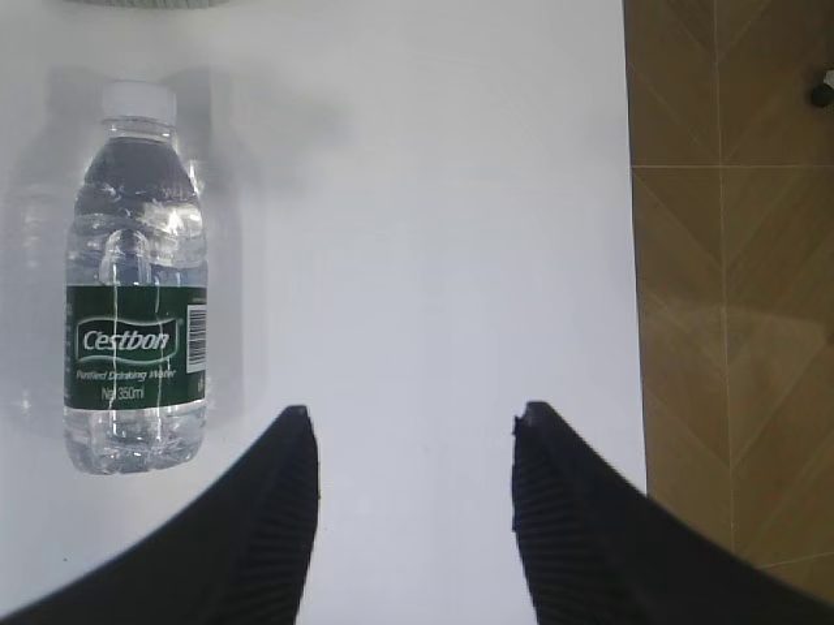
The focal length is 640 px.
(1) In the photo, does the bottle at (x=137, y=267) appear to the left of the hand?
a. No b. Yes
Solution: b
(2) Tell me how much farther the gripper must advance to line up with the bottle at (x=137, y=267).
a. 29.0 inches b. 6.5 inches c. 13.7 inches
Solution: b
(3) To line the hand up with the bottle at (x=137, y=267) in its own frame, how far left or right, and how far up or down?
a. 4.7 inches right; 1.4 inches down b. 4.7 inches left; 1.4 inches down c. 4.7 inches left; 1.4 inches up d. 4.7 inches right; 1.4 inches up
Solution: b
